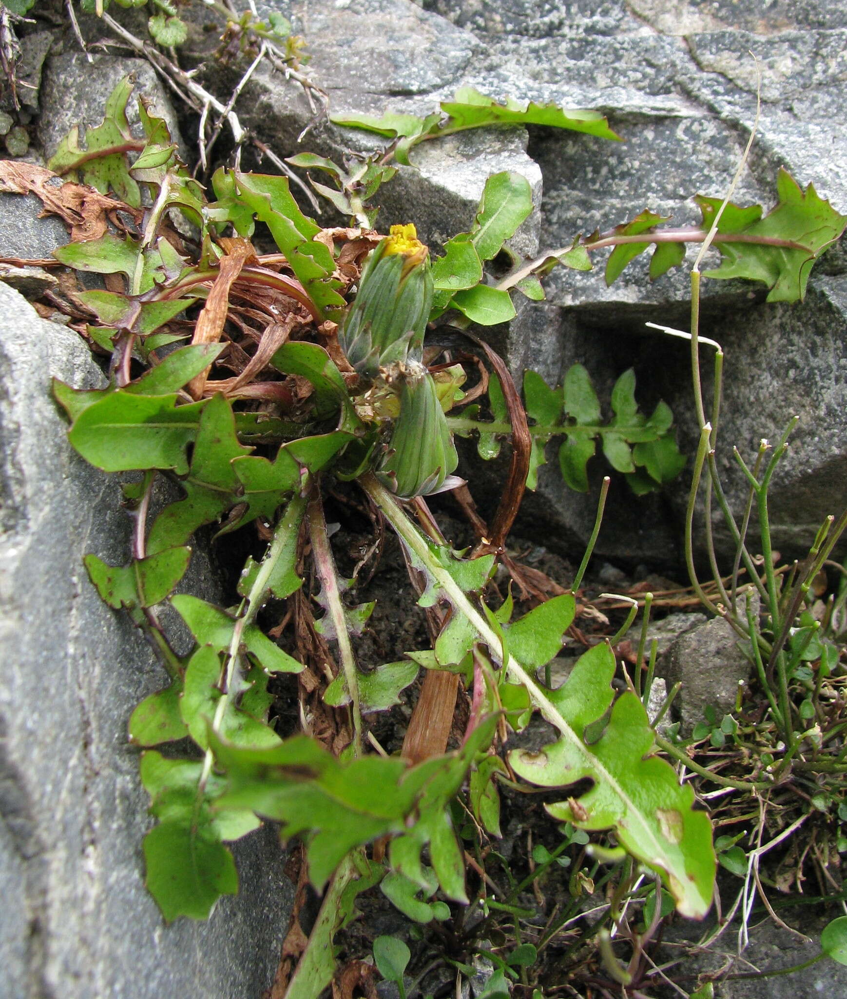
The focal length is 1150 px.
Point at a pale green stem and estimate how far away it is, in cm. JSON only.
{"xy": [509, 663], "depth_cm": 15.0}
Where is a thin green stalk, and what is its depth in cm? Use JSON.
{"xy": [334, 609], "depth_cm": 15.4}
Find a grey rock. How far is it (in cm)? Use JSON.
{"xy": [92, 94], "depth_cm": 19.1}
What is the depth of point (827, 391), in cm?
17.9
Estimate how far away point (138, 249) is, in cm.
16.4
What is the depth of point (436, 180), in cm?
18.7
